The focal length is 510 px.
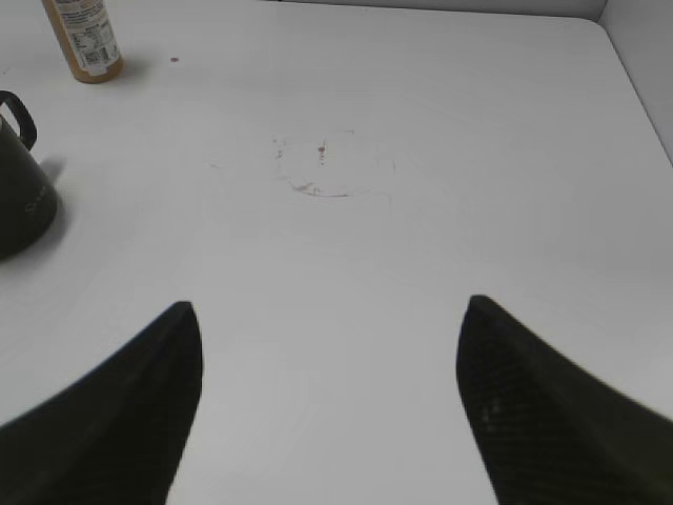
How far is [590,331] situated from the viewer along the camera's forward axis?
0.36 metres

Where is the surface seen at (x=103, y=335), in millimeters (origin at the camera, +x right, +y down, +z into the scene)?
(-156, 68, 346)

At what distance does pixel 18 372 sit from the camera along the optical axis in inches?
12.93

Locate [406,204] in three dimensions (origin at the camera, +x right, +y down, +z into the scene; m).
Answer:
(0.056, -0.024, 0.429)

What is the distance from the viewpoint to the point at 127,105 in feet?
1.64

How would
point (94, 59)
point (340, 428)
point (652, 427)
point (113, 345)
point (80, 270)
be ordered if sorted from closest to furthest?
point (652, 427), point (340, 428), point (113, 345), point (80, 270), point (94, 59)

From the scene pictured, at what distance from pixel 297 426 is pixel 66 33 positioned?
0.41 m

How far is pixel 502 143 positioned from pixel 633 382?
0.23 metres

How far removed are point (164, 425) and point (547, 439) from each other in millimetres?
66

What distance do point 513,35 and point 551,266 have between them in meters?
0.33

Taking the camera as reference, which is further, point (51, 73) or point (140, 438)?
point (51, 73)

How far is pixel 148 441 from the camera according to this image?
88 mm

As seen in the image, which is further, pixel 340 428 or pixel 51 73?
pixel 51 73

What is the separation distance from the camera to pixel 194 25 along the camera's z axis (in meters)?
0.60

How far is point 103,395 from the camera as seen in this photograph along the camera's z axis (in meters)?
0.08

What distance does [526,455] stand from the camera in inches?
3.48

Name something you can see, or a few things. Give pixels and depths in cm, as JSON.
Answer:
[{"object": "black mug", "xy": [21, 194], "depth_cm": 36.4}]

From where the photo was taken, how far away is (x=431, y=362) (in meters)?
0.34
